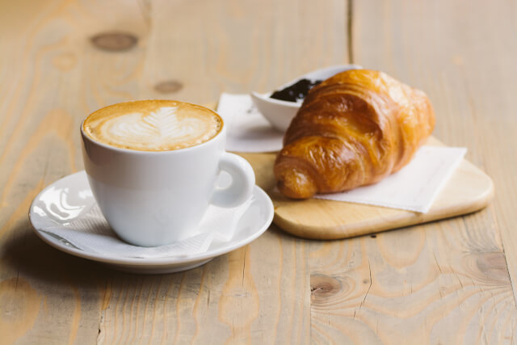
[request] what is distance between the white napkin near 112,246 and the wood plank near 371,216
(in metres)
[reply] ~0.177 m
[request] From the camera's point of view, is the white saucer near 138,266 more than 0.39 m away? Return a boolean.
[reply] true
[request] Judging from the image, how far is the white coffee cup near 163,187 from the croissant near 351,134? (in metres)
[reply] ~0.167 m
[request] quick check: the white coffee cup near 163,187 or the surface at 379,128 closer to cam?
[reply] the white coffee cup near 163,187
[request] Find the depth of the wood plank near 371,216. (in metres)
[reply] ~0.664 m
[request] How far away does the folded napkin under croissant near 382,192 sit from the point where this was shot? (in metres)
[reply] ~0.700 m
